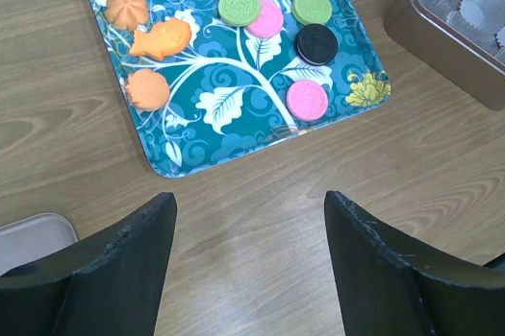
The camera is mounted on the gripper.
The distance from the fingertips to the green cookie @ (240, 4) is twelve inches.
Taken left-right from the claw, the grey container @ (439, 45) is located eight inches right.
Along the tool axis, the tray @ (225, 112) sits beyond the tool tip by seven inches.
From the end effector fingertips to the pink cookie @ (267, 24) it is eleven inches.
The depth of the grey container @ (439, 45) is sixteen inches.
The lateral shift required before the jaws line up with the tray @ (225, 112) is one inch left.
